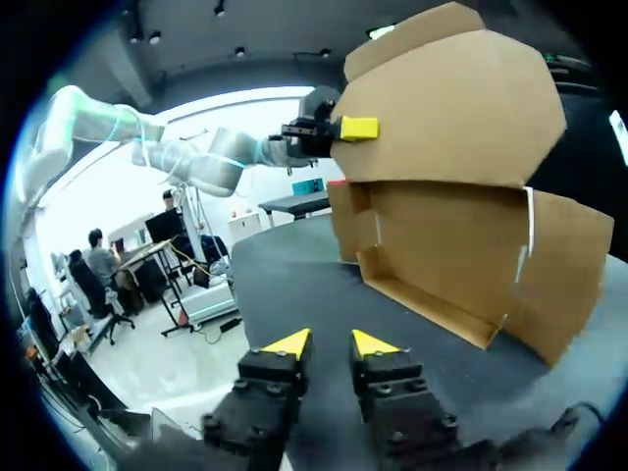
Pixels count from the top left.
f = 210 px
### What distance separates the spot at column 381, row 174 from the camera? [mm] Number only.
185

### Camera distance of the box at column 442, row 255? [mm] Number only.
196

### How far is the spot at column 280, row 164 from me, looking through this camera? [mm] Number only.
370

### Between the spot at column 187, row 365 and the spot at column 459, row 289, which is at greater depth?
spot at column 187, row 365

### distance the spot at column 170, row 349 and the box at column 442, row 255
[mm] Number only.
1865

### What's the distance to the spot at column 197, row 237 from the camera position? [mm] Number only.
1523

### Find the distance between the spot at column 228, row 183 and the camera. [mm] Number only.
372

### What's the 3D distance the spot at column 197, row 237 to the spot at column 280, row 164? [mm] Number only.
1551

